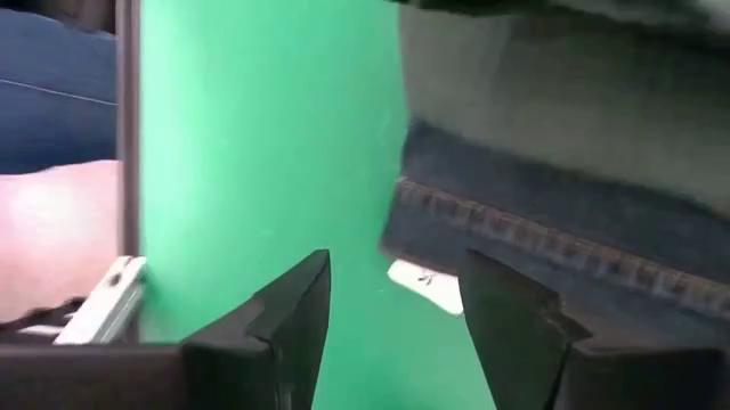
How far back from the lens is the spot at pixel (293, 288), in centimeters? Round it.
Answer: 8
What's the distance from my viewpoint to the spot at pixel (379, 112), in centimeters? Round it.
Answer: 22
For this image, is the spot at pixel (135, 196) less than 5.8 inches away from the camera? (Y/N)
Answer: N
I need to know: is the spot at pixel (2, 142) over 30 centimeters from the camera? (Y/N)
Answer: Y
